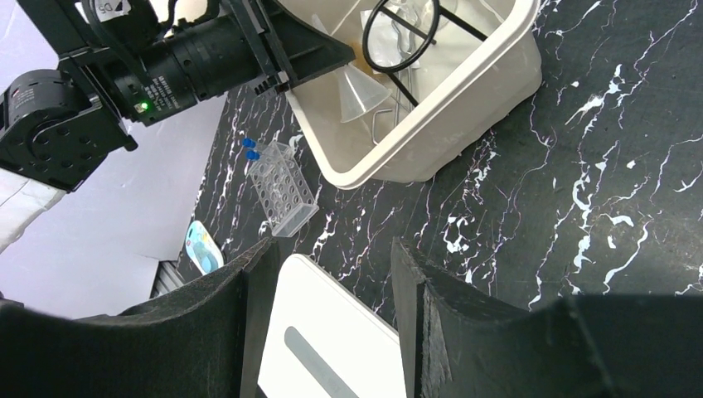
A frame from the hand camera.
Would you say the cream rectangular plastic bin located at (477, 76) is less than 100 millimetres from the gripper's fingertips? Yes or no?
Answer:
No
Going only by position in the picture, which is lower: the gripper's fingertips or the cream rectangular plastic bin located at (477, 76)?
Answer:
The gripper's fingertips
